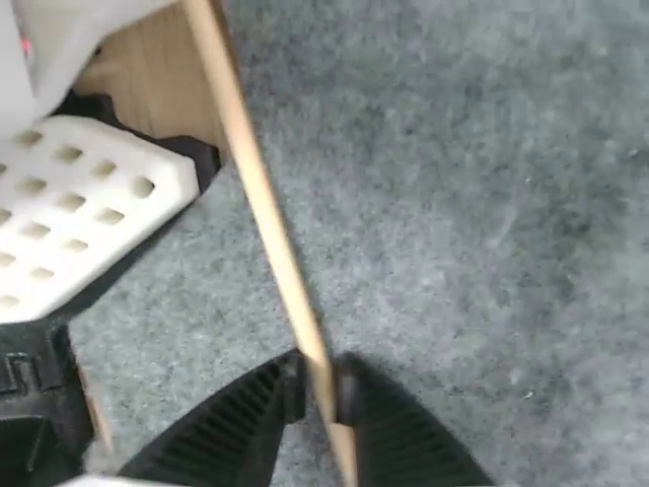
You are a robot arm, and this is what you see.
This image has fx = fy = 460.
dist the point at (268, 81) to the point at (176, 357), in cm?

8.6 cm

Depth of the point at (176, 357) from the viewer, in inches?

5.5 in

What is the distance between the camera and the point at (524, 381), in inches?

5.2 in

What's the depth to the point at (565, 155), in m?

0.109 m

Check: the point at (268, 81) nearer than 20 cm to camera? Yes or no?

yes

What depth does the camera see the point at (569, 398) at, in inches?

5.3 in

